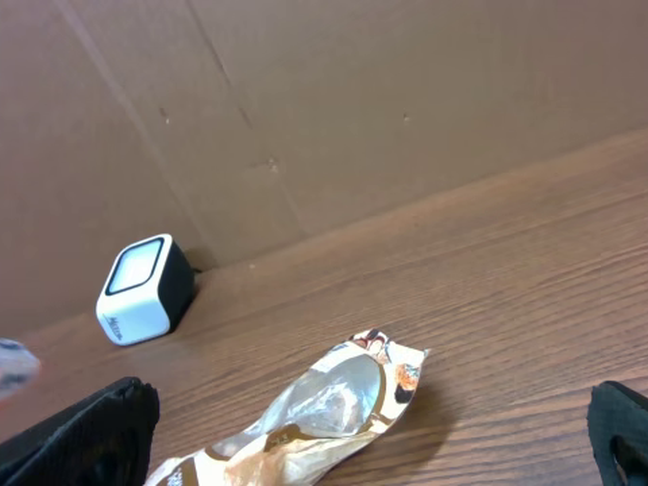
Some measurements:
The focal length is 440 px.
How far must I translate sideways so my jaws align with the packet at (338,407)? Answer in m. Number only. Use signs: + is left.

0.027

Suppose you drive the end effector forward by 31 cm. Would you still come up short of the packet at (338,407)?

Nope.

